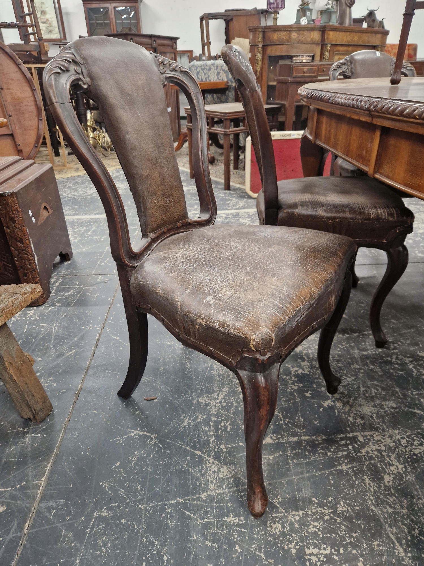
- length the cabriole front leg located at column 257, row 420 please
Give it in inches.
- 12.9 in
- In the real world, how long is the tall wooden chair back located at column 131, row 136? Give it in inches.
- 20.6 in
- How long would the upholstered seat cushion located at column 244, row 285 be if I held it up to a ruler? Give it in inches.
- 18.5 in
- Depth check: which is nearer the camera, the marquetry inlaid sideboard located at column 305, row 44 or the curved back leg located at column 134, row 336?
- The curved back leg
- Work out how far the tall wooden chair back located at column 131, row 136 is from the camera's viewpoint. Give it in inches.
- 44.0 in
- Before I do anything, I need to know how wide the curved back leg located at column 134, row 336 is. Give it in inches.
- 2.1 in
